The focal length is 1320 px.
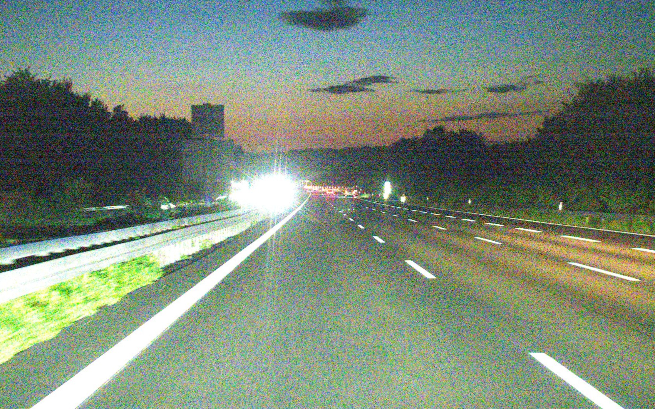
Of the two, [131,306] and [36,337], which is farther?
[131,306]

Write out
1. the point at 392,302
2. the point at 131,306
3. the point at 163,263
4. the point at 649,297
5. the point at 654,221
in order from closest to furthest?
1. the point at 131,306
2. the point at 392,302
3. the point at 649,297
4. the point at 163,263
5. the point at 654,221

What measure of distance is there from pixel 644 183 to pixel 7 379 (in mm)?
64785

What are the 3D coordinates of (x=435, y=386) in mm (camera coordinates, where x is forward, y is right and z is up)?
(10595, 865, -1457)

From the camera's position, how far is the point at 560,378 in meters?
11.0

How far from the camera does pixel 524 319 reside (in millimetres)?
16165

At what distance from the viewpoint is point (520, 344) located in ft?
44.8

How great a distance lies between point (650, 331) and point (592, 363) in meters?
3.12

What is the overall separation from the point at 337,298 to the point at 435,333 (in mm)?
4711

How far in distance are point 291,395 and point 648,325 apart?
7.05m

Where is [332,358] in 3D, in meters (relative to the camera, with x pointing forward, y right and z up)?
(12.29, 0.04, -1.42)

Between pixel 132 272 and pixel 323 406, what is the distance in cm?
1158

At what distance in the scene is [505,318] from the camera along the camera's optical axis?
1637 cm

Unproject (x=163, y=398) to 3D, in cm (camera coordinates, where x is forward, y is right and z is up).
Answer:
(985, -122, -144)

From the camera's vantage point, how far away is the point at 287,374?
37.0 ft

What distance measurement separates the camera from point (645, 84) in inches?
2904

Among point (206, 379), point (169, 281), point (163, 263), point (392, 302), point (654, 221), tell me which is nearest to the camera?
point (206, 379)

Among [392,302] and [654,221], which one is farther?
[654,221]

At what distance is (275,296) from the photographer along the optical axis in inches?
773

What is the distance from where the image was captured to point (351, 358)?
12.3m

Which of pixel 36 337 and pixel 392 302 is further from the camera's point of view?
pixel 392 302

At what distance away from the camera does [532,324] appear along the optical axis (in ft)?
51.7

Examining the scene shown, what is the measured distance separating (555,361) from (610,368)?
61cm
